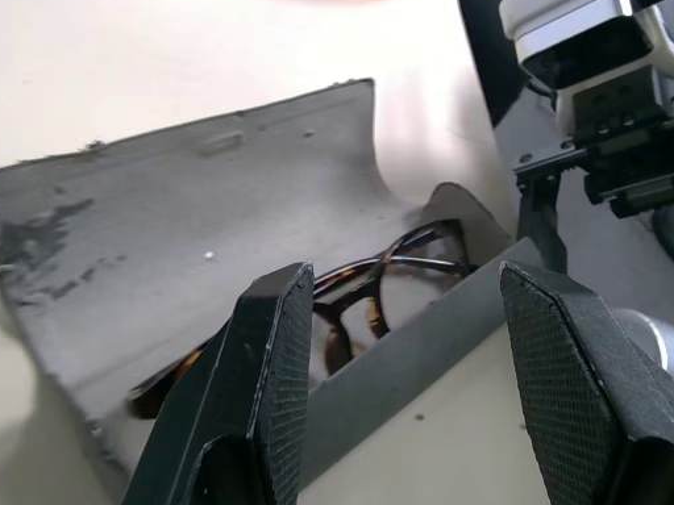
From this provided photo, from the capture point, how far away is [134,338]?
0.531 feet

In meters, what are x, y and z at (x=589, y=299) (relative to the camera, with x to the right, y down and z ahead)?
(0.038, 0.007, 0.076)

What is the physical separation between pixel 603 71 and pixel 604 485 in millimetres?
182

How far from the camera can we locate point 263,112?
18.7 cm

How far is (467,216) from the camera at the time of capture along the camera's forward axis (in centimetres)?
21.6

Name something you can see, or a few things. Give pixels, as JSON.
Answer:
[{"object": "glasses", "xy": [402, 241]}]

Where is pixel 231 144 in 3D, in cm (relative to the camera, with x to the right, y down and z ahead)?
(-3.7, -3.8, 18.4)

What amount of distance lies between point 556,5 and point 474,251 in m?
0.098

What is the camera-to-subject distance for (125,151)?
0.159 metres

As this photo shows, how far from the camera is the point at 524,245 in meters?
0.205

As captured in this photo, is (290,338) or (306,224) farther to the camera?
(306,224)

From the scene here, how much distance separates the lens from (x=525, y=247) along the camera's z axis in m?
0.205

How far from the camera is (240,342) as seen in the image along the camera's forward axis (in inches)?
2.87

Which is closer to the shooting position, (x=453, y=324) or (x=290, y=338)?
(x=290, y=338)

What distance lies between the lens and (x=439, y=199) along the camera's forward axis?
0.228 m

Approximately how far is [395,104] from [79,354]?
20.9cm

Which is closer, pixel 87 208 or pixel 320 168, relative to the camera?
pixel 87 208

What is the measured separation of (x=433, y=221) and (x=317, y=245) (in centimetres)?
5.3
